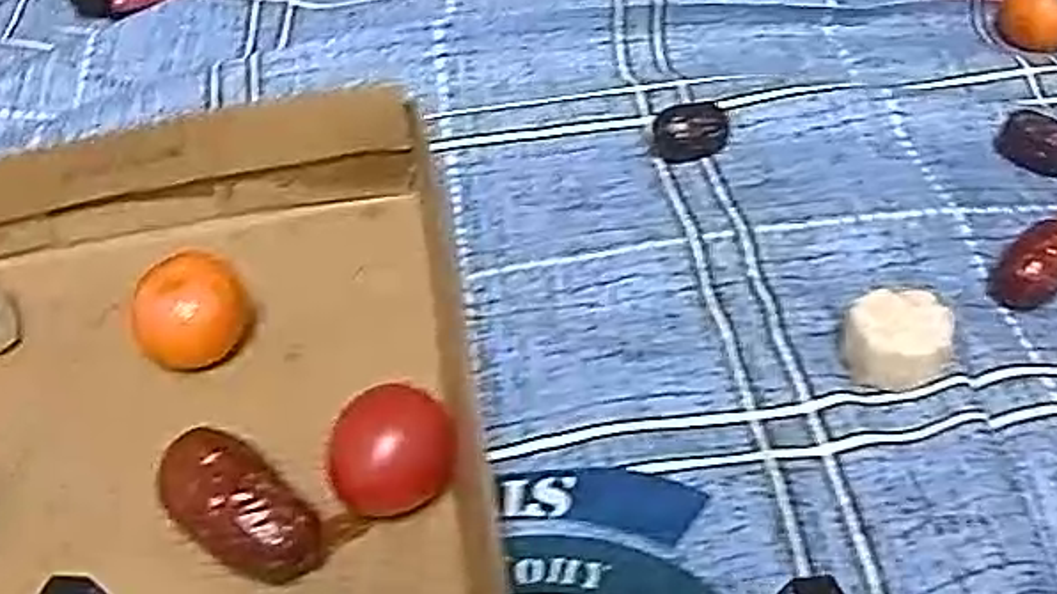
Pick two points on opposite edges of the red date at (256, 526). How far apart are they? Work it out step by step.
Real size: about 4.3 cm
Edge pixels: (172, 443), (303, 573)
Apparent size = sqrt((303 - 172)^2 + (573 - 443)^2) = 185 px
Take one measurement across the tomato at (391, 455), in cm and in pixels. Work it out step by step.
Real size: about 3.1 cm
Edge pixels: (391, 383), (391, 516)
Apparent size = 516 - 383 = 133 px
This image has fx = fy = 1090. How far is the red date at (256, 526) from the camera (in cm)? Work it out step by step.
Depth = focal length * real size / apparent size = 1090 * 4.3 / 185 = 25.3 cm
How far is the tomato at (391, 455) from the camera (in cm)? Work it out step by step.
Depth = focal length * real size / apparent size = 1090 * 3.1 / 133 = 25.4 cm
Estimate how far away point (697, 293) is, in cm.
31.0
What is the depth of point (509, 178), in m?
0.364
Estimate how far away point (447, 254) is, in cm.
28.3
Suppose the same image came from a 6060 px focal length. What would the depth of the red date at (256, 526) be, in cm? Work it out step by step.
Depth = focal length * real size / apparent size = 6060 * 4.3 / 185 = 140.9 cm
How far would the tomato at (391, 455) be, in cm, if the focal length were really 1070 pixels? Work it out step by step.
Depth = focal length * real size / apparent size = 1070 * 3.1 / 133 = 24.9 cm
